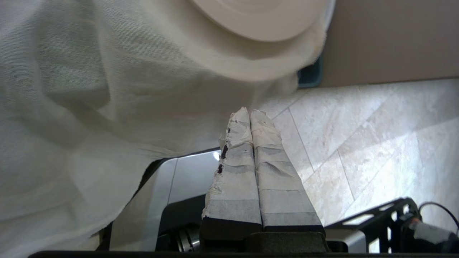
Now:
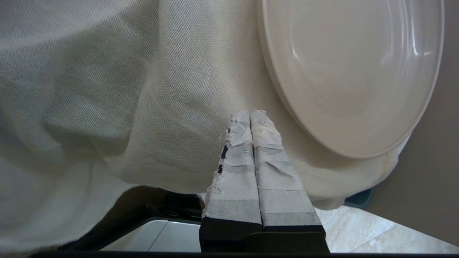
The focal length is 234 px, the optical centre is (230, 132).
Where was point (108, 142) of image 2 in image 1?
[95, 94]
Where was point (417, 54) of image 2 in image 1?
out of view
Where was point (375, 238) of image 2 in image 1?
[368, 121]
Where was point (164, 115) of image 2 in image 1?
[122, 55]
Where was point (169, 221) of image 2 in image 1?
[179, 157]
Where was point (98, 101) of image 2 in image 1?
[72, 64]
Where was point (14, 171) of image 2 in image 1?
[42, 140]
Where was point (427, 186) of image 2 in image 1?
[356, 46]
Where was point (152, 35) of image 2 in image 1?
out of view
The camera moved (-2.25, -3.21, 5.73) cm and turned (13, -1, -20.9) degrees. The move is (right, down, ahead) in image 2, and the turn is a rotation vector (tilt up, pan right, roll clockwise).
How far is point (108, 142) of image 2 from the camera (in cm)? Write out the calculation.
Match in image 1: (95, 94)
Lens distortion: small
Corrected for the turn = (95, 94) rotated by (-13, 1, 20.9) degrees = (117, 103)
Disparity in y = 103 - 142 = -39 px
Pixels from centre = 103 - 132 = -29 px
Depth = (focal length * move down - pixels from centre * move ahead) / disparity = (234 * (-3.21) - (-29) * 5.73) / (-39) = (-751.14 - (-166.17)) / (-39) = -584.97 / (-39) = 15.0 cm
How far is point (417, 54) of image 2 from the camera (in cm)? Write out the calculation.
Match in image 1: out of view, so can't triangulate
Estimated depth ≈ 22.0 cm
